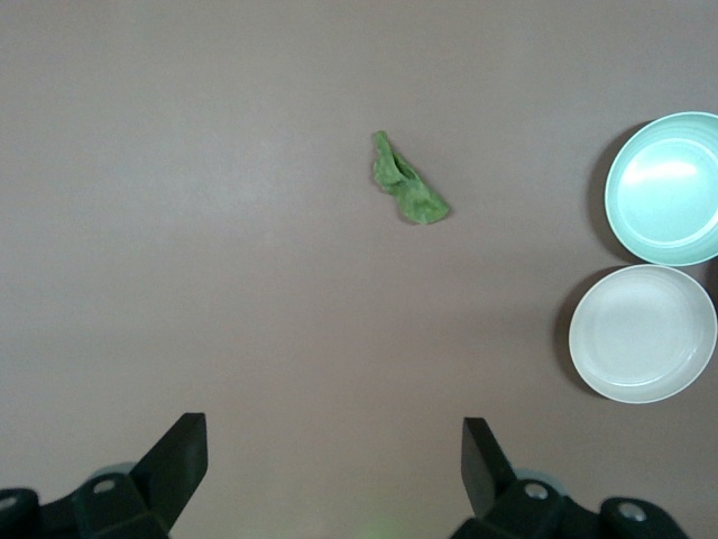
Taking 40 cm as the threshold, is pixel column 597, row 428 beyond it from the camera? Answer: Yes
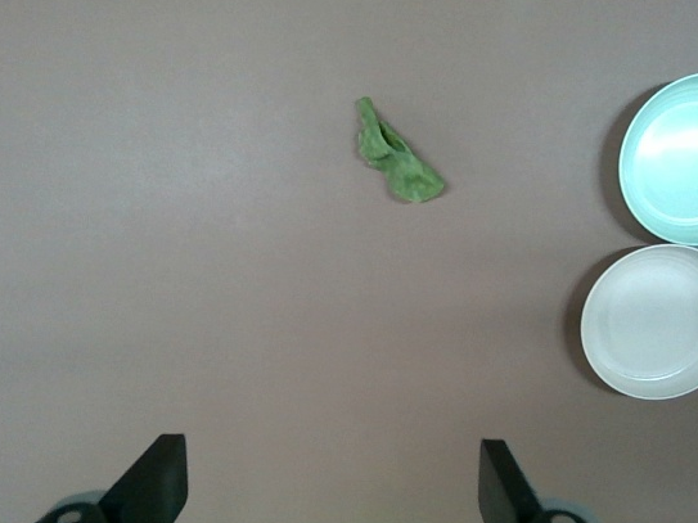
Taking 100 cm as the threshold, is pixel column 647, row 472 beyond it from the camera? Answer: No
